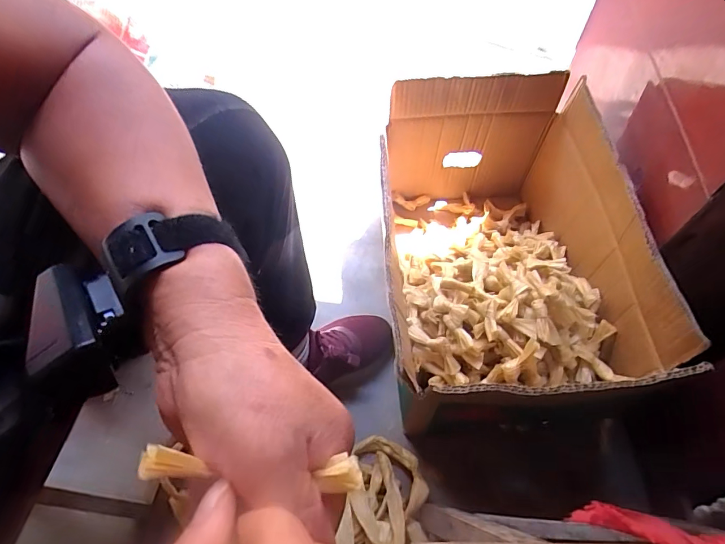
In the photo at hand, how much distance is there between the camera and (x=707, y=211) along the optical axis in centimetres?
41.7

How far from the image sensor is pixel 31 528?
22.16 inches

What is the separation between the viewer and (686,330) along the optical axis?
41.8 centimetres

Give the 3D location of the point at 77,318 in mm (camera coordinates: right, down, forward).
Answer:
(-130, 21, 198)

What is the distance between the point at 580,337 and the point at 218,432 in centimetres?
51.2

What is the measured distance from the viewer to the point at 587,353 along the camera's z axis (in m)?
0.543

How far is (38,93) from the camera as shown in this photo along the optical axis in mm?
263

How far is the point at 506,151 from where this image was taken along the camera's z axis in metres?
0.738

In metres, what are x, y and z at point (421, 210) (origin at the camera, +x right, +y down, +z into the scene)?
(0.116, -0.122, 0.843)

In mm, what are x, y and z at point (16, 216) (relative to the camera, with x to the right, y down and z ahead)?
(-227, -37, 285)

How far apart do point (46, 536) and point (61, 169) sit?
563 mm

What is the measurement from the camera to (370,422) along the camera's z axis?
646mm

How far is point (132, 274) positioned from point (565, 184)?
677mm

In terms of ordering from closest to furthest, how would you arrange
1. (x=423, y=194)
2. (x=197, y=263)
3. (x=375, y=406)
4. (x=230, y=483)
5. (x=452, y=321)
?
(x=230, y=483)
(x=197, y=263)
(x=452, y=321)
(x=375, y=406)
(x=423, y=194)

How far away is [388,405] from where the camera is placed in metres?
0.650

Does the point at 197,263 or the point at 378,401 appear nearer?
the point at 197,263

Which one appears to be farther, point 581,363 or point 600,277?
point 600,277

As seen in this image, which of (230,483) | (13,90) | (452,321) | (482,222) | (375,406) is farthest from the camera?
(482,222)

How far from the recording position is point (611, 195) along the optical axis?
0.547 m

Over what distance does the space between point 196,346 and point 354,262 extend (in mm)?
630

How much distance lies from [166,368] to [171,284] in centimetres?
3.7

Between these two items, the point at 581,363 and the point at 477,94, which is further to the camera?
the point at 477,94

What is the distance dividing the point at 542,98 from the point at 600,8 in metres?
0.269
